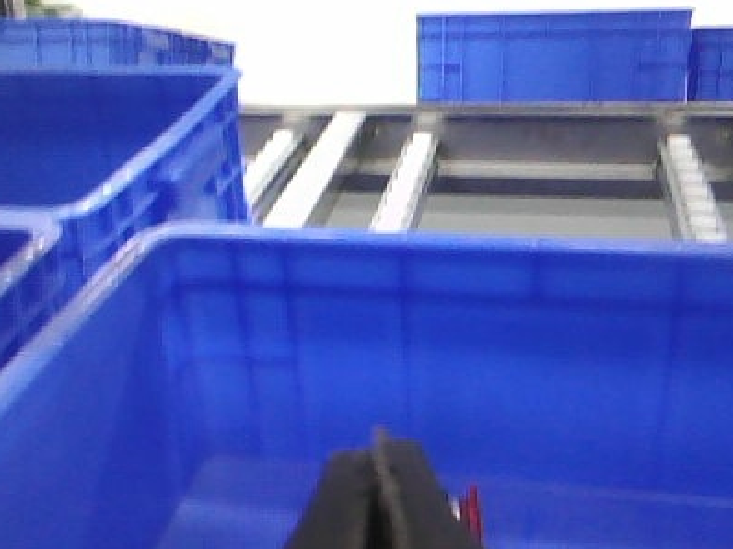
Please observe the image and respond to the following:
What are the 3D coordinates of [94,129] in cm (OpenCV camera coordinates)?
(-25.3, -13.4, 84.2)

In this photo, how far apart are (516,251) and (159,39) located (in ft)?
4.893

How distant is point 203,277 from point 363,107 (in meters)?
0.711

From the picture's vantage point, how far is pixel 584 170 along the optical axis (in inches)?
43.92

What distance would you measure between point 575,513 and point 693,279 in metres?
0.153

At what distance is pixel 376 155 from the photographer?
116.2cm

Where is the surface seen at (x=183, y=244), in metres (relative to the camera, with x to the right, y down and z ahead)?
(-0.100, -0.017, 0.495)

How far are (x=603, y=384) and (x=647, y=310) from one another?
0.051 metres

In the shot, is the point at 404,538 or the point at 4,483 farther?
the point at 4,483

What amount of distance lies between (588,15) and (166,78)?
0.875 meters

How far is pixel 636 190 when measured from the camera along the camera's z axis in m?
1.094

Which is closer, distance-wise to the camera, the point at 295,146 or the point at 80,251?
the point at 80,251

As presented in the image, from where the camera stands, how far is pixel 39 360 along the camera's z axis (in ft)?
1.291

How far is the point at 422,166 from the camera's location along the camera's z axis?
1.048 m

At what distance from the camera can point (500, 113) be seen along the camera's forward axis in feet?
3.711

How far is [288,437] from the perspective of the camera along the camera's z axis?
1.803 feet

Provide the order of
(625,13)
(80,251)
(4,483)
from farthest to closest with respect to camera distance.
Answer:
(625,13), (80,251), (4,483)

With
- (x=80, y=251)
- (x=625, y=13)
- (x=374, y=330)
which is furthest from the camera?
(x=625, y=13)

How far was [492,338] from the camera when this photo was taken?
489mm

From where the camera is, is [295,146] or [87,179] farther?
[295,146]

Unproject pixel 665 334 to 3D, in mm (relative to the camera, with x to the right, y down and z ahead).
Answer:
(154, 31, 469)

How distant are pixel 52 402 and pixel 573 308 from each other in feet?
0.848

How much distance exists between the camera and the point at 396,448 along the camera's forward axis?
0.111 m
